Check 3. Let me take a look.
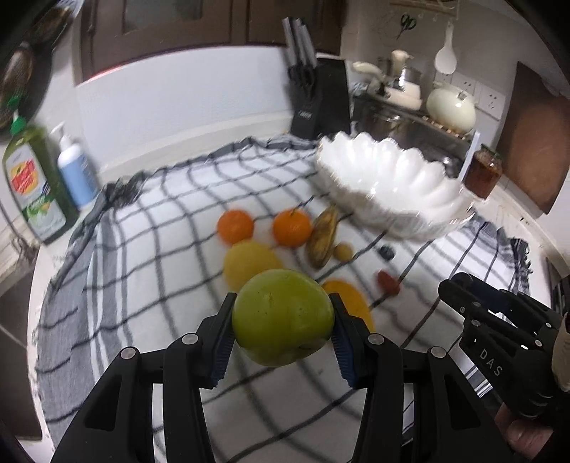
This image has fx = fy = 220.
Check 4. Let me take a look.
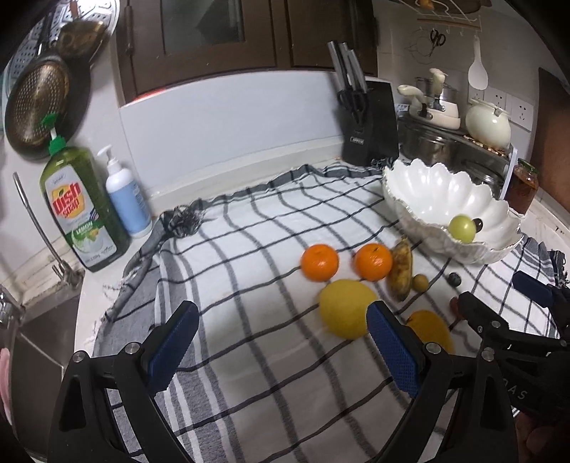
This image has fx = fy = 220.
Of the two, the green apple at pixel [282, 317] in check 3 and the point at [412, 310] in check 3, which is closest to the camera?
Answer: the green apple at pixel [282, 317] in check 3
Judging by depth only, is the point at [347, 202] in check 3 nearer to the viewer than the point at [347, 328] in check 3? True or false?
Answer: false
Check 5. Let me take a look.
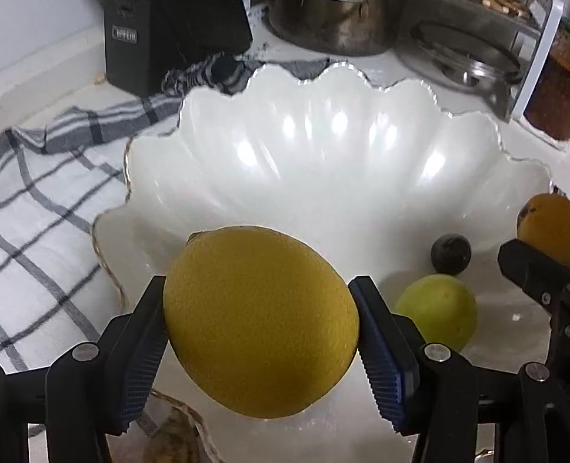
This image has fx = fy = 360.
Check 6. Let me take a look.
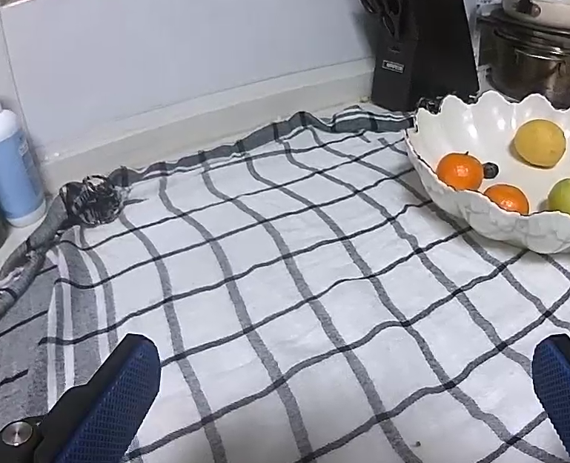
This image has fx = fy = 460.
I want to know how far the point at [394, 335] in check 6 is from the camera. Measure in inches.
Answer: about 12.2 in
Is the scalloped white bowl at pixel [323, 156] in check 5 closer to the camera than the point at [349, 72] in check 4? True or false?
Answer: true
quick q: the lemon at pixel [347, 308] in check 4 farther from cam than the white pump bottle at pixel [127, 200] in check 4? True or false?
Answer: false
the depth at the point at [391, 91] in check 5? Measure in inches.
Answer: about 10.5 in
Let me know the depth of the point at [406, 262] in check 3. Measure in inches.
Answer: about 10.0 in
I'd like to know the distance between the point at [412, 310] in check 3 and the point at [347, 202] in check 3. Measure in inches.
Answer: about 6.2 in
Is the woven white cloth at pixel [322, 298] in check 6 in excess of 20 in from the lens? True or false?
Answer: false
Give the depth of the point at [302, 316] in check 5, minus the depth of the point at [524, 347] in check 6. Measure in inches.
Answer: -7.6 in
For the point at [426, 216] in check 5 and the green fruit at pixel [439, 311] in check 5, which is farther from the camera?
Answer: the point at [426, 216] in check 5
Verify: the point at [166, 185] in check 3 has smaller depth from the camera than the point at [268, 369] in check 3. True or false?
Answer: false
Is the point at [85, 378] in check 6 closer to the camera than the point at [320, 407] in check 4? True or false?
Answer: false
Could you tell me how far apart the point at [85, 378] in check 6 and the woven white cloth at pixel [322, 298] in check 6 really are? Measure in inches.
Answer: about 7.6 in
